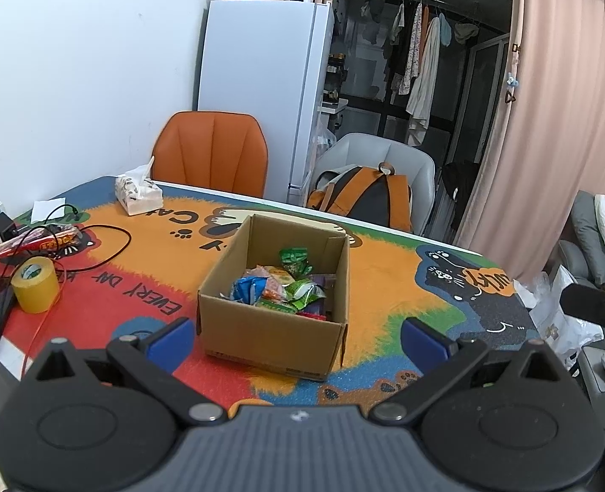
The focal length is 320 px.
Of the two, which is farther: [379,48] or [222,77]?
[379,48]

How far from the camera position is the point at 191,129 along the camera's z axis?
1182 millimetres

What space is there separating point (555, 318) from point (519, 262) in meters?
0.746

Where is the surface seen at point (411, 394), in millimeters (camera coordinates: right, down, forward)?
(26, 35, 66)

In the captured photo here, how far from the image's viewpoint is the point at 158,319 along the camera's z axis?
0.391 m

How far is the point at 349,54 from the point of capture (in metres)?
3.003

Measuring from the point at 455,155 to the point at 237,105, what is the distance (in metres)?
2.660

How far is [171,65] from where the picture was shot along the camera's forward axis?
40.54 inches

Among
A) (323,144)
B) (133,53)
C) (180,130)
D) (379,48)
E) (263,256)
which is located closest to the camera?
(263,256)

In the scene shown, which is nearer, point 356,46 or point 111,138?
point 111,138

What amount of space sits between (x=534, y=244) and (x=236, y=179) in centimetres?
193.5

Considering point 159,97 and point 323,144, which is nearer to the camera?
point 159,97

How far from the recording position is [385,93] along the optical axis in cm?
310.8

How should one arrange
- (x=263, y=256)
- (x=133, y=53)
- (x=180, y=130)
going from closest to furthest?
(x=263, y=256)
(x=133, y=53)
(x=180, y=130)

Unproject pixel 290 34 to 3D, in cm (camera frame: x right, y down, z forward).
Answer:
(-4.6, -87.3, 109.1)

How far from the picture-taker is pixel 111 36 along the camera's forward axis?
2.202ft

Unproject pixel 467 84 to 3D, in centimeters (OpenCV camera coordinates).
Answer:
(177.6, -172.4, 273.7)

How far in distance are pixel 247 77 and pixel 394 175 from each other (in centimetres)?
74.0

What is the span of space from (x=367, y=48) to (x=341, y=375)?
3577mm

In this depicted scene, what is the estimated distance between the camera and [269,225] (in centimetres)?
48.0

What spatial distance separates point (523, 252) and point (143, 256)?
2.185 m

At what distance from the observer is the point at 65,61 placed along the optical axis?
1.800 ft

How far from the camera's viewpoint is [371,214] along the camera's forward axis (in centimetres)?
100.8
